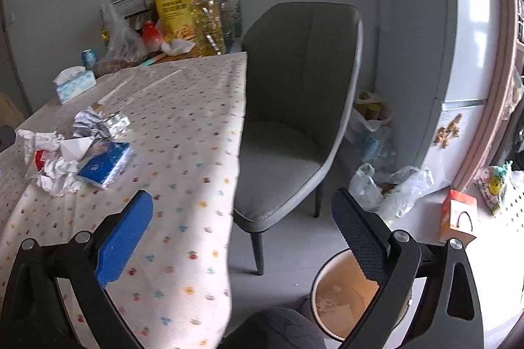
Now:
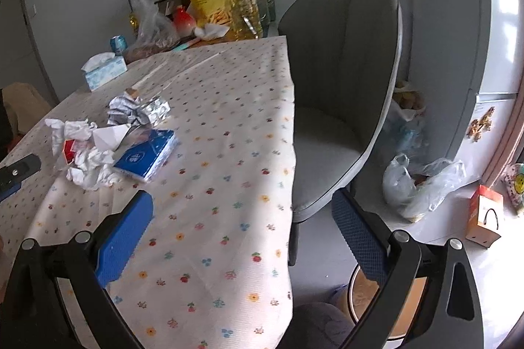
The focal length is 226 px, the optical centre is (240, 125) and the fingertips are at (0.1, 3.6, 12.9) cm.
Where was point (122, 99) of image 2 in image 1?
[86, 113]
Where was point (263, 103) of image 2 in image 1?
[212, 118]
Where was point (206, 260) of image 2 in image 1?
[150, 256]
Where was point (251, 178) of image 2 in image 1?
[193, 186]
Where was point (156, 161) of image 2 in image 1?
[113, 170]
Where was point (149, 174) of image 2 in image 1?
[106, 181]
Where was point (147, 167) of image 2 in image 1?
[104, 175]
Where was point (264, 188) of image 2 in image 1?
[204, 195]
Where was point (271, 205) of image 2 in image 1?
[209, 210]
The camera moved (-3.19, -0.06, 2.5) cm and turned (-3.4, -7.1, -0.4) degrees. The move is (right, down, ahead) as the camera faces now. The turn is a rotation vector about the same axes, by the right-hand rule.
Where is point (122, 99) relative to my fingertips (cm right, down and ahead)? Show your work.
Match in image 1: (86, 113)
Lens distortion: too large to triangulate
Depth ≈ 29.7 cm
Right of the camera ≈ -17.3 cm
Down from the camera ≈ -3.9 cm
From the fingertips = (right, down, depth) - fingertips = (-17.3, -3.9, 29.7) - (0.1, 3.6, 12.9) = (-17.4, -7.5, 16.8) cm
Between the fingers? no
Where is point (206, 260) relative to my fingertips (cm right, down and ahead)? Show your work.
Match in image 1: (150, 256)
Lens distortion: too large to triangulate
Depth ≈ 14.9 cm
Right of the camera ≈ -2.6 cm
Down from the camera ≈ 10.3 cm
From the fingertips = (right, down, depth) - fingertips = (-2.6, 10.3, 14.9) - (0.1, 3.6, 12.9) = (-2.7, 6.7, 2.0) cm
Between the fingers? no
